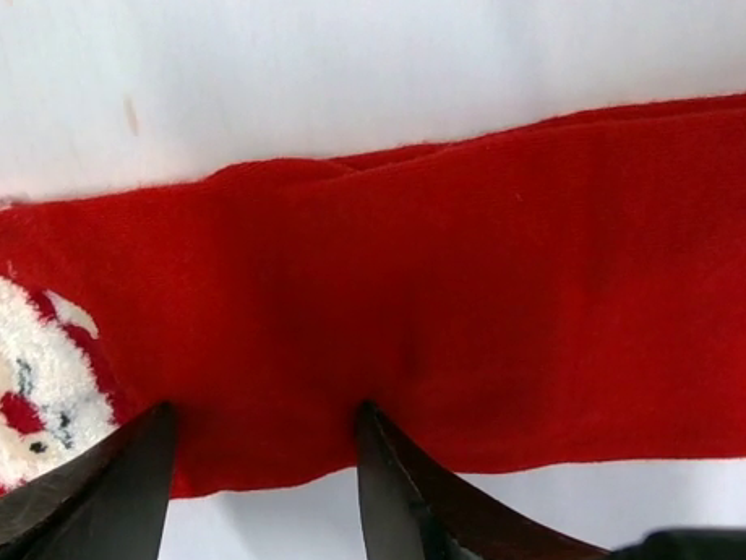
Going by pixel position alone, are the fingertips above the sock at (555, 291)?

No

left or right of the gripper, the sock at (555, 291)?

Right

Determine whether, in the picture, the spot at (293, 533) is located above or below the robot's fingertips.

Below

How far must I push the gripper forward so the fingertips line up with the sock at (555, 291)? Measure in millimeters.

Approx. 7 millimeters

